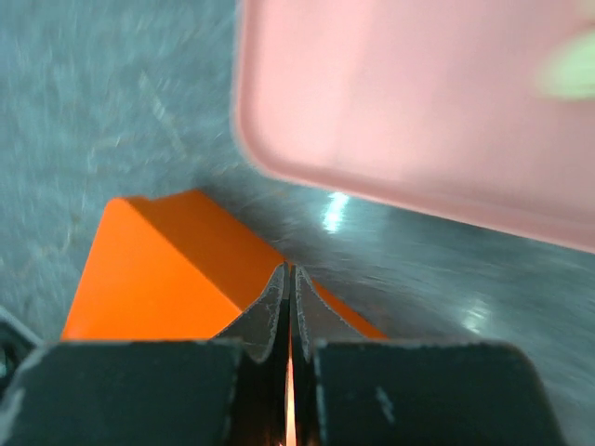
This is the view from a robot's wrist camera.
If I drew a straight line from the spot at <275, 20> to the pale blob @ <567, 73>, how long would it be? No need to be exact. Tell me briefly.

They're about 14 cm apart.

How far off is the pale blob @ <567, 73> from whoever took this picture? No need to be exact. Tell me briefly.

That's 14 cm.

What's the distance between the spot at <116, 396> and the spot at <366, 327>? No need to be exact. Tell me briefly.

I'd say 20 cm.

Tell me the distance from the viewpoint to the spot at <80, 201>. No need to be exact. Tell me briefly.

It's roughly 33 cm from the lens.

What's farther from the viewpoint: the spot at <360, 427> or the spot at <521, 199>? Tell me briefly.

The spot at <521, 199> is the more distant one.

Work out how far the spot at <116, 396> is from the camera's viewpoint. No need to be exact. Tell me briefly.

4 cm, roughly.

